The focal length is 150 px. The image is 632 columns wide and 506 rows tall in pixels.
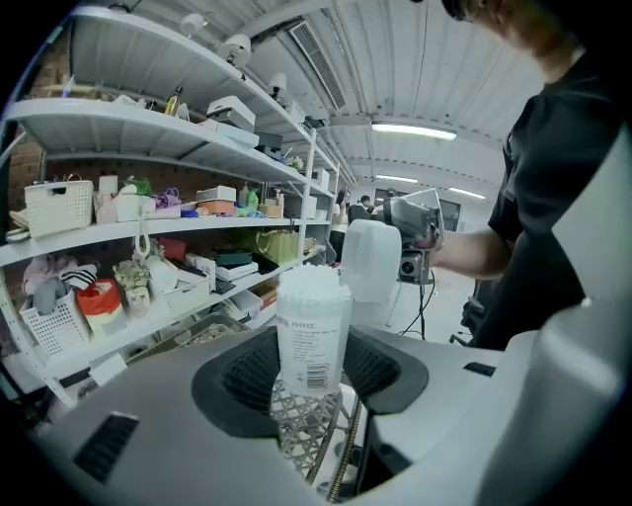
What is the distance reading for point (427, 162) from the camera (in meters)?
2.832

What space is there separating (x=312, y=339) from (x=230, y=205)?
95.4cm

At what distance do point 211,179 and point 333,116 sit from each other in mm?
2290

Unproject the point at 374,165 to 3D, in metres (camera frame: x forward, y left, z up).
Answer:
(3.585, -1.740, 2.408)

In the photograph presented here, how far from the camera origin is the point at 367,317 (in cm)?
173.8

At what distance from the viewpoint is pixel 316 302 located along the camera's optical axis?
7.8cm

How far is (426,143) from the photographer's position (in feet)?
6.896

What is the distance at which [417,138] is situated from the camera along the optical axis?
6.752 ft

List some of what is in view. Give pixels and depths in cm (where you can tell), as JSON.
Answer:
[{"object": "translucent white lid", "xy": [373, 260]}, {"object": "container", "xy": [314, 342], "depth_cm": 8.2}]

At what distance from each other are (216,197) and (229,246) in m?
0.801

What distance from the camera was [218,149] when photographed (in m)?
0.649

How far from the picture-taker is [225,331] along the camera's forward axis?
1.570 feet

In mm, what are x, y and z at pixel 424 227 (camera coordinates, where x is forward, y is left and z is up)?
(134, -118, 26)

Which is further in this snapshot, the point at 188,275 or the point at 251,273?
the point at 251,273

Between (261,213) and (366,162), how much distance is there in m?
3.948

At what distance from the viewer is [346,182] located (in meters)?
5.171

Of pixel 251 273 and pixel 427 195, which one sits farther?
pixel 251 273

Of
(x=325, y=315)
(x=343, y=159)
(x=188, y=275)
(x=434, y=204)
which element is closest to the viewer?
(x=325, y=315)
